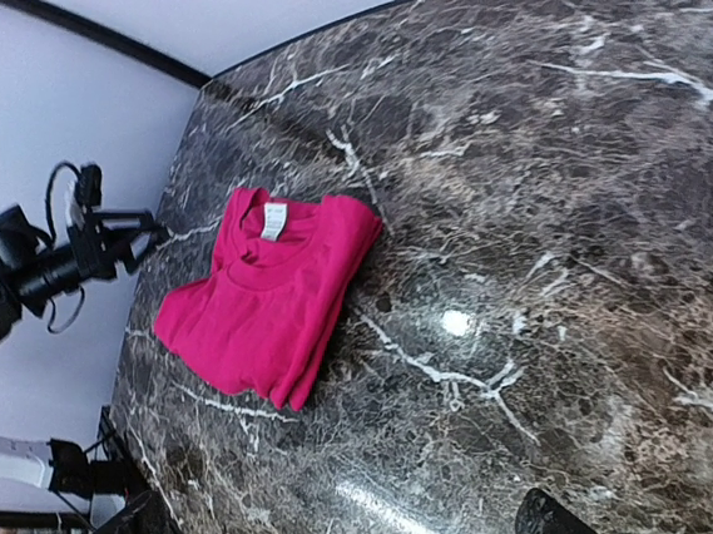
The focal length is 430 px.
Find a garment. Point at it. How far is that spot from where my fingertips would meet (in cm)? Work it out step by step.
Where the fingertips would meet: pixel (342, 519), depth ≈ 9.4 cm
Garment: pixel (249, 326), depth ≈ 37.5 cm
Ahead = object depth - fingertip depth = 37.5 - 9.4 = 28.1 cm
Right of the fingertips ≈ -8.1 cm
Down from the fingertips ≈ -3.0 cm
Total distance = √(ahead² + right² + down²) = √(28.1² + (-8.1)² + (-3.0)²) = 29.4 cm
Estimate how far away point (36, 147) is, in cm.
61.7
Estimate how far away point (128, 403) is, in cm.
69.3
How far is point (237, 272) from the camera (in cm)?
40.4
